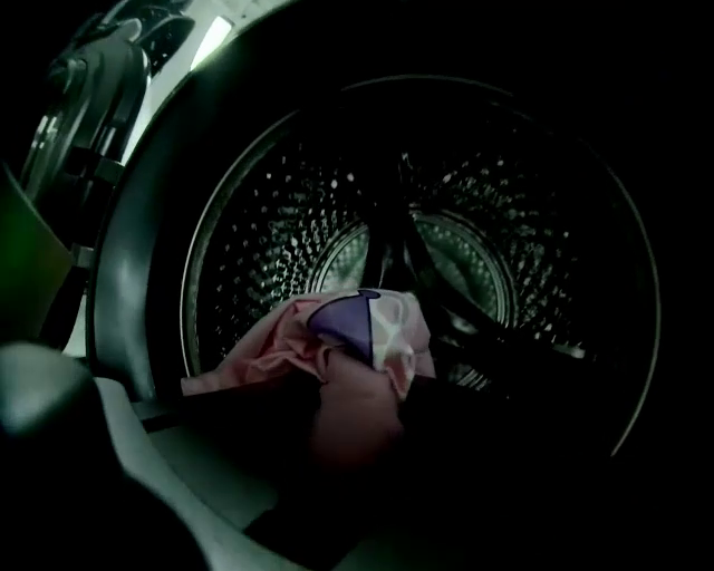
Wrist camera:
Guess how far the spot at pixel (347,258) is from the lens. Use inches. 18.6
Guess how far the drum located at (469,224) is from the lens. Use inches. 13.6
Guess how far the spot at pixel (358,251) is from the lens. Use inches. 18.2
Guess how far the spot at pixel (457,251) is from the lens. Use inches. 14.9
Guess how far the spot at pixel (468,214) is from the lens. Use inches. 12.7
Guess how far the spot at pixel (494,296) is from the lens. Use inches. 13.0
